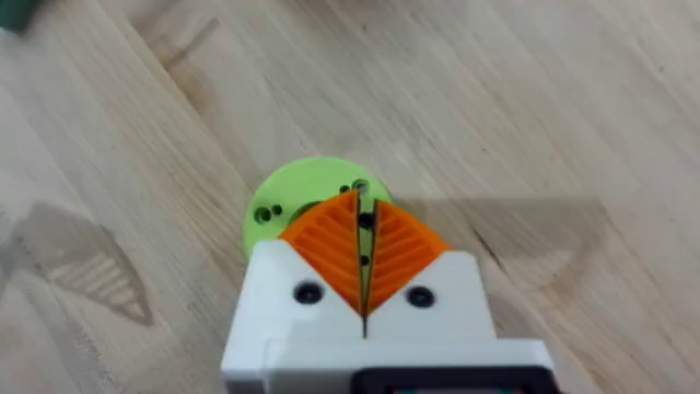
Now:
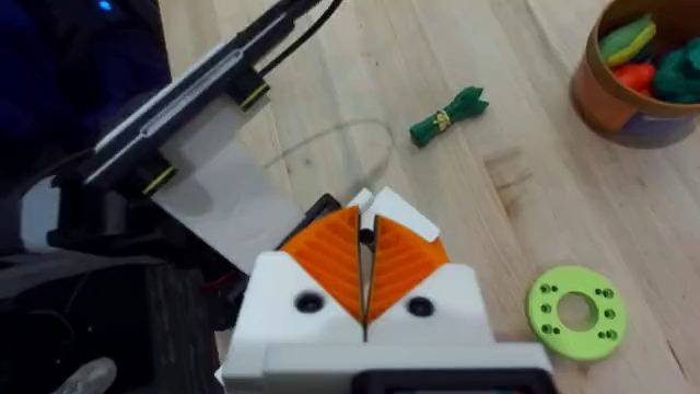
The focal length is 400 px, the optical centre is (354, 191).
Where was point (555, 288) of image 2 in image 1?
[278, 209]
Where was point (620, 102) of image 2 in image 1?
out of view
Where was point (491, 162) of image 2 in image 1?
[145, 20]
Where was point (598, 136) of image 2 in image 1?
out of view
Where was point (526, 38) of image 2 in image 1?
out of view
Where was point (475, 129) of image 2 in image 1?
out of view
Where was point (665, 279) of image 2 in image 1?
[451, 129]
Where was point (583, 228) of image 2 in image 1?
[315, 87]
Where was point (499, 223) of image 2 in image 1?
[182, 124]
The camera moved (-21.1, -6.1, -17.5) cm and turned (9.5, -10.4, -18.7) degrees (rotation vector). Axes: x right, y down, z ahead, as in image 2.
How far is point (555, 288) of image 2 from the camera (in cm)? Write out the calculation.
In image 1: (278, 209)
Lens distortion: small
With the camera's turn undone = (278, 209) rotated by (-9.5, 10.4, 18.7) degrees = (337, 261)
Parallax in x = 337 - 555 = -218 px
Pixels from centre = 337 - 354 = -17 px
Depth = (focal length × move right - pixels from centre × move ahead) / parallax = (400 × (-21.1) - (-17) × (-17.5)) / (-218) = (-8440 - 297.5) / (-218) = -8737.5 / (-218) = 40.1 cm
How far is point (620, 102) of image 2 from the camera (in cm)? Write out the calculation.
In image 1: out of view, so can't triangulate
Depth by eye ≈ 38.9 cm
